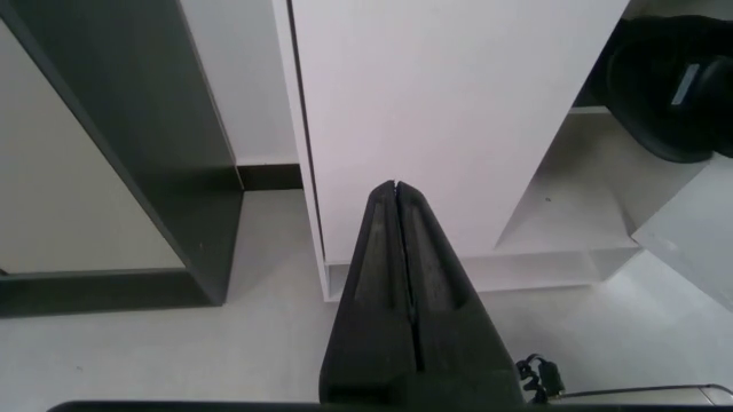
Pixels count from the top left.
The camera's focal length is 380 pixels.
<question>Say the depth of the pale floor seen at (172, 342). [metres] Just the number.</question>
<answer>0.55</answer>
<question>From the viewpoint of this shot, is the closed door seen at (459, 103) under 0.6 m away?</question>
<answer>yes</answer>
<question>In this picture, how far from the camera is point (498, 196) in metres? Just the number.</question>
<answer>0.41</answer>
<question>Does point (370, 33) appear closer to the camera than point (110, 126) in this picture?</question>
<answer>yes</answer>
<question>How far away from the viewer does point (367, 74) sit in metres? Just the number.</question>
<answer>0.28</answer>
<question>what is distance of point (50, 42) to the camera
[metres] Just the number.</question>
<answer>0.26</answer>
